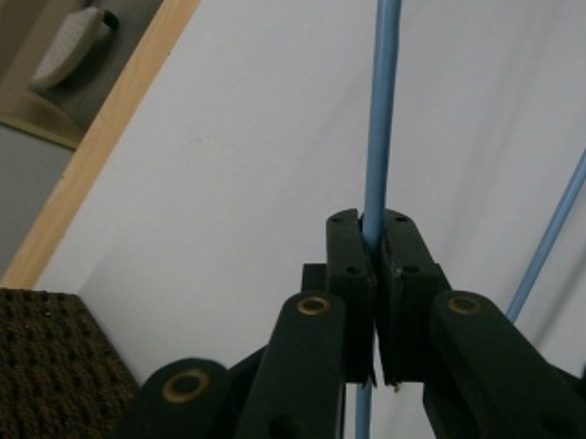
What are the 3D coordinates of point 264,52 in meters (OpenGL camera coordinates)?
(-0.021, 0.128, -0.305)

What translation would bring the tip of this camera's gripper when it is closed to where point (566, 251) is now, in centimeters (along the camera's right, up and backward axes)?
(10.6, -0.7, -5.9)

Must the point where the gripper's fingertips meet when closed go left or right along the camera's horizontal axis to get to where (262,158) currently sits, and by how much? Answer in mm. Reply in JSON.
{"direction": "left", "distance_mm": 40}

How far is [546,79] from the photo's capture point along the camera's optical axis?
0.191 m

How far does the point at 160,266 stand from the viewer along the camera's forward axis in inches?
12.34

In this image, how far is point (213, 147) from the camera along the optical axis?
31.2 cm

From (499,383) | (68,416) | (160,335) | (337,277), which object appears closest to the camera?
(499,383)

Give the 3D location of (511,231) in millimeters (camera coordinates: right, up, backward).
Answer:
(107, -6, -185)

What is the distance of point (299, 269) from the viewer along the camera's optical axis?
246mm

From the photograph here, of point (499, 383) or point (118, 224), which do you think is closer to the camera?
point (499, 383)

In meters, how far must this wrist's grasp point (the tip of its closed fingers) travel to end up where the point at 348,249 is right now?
0.025

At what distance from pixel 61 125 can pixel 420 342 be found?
1.627 m

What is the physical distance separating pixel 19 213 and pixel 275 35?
1.300 m

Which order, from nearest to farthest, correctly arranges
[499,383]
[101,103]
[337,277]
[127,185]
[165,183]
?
[499,383] → [337,277] → [165,183] → [127,185] → [101,103]

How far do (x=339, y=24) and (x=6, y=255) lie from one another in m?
1.418

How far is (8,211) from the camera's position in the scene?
1273 mm

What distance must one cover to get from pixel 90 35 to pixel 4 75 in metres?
0.526

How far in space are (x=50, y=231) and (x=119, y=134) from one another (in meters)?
0.131

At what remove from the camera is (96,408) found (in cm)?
25.2

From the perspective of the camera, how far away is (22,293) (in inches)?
12.59

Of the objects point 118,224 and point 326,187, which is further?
point 118,224

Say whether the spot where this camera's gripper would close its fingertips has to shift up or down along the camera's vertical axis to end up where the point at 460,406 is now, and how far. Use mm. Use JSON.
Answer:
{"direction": "down", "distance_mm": 23}

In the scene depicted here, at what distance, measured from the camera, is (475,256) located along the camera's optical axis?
19.2cm

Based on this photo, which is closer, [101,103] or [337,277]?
[337,277]

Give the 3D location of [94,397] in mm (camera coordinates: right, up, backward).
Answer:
(-124, -112, -259)

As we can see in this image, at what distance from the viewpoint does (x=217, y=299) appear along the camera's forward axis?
0.905 feet

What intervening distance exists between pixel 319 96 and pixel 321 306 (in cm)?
21.9
